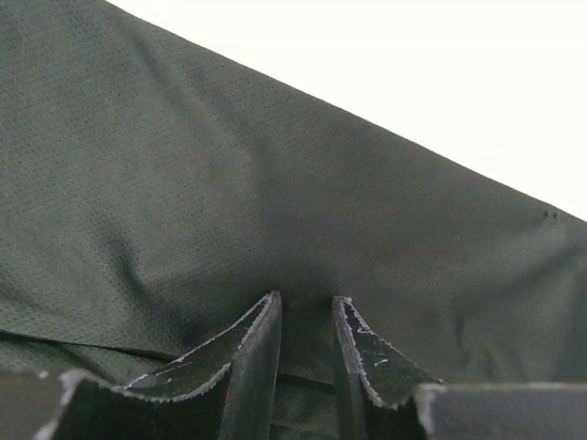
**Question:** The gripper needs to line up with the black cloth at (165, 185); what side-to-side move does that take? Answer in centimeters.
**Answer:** 4.7 cm left, more or less.

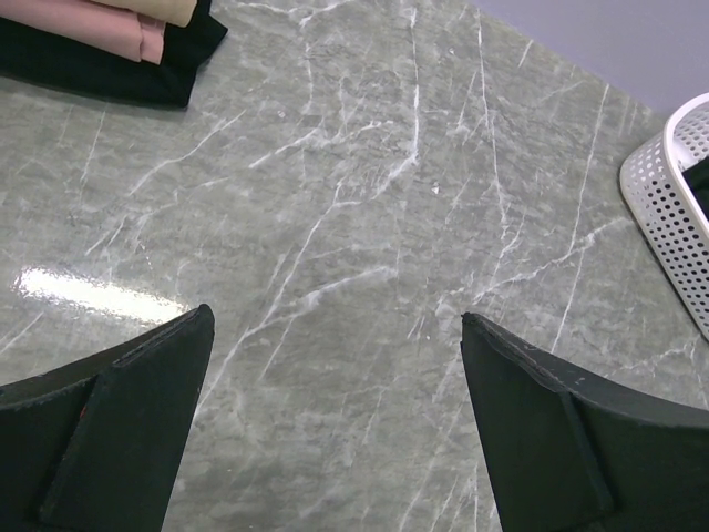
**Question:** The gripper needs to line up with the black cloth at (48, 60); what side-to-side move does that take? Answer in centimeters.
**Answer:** 21.8 cm left, more or less.

